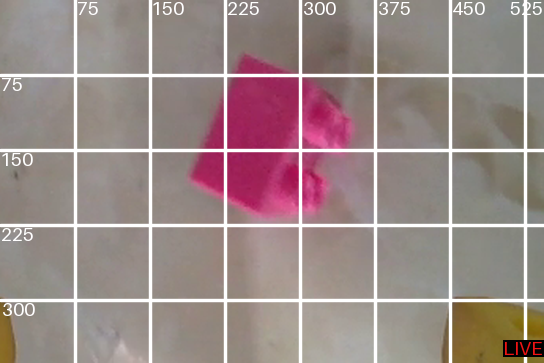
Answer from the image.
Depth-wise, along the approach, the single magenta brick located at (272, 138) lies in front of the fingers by 2 in.
